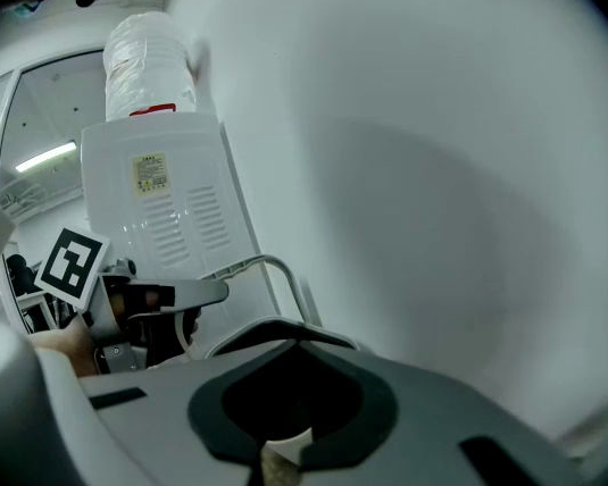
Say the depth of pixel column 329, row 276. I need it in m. ~0.234 m.
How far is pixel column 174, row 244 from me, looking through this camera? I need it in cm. ~24.5 cm.
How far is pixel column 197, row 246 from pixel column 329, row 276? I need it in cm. ~22.7 cm.
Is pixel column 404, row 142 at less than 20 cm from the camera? Yes.
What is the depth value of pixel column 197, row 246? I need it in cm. ~27.2 cm.
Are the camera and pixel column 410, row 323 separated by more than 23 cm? No.
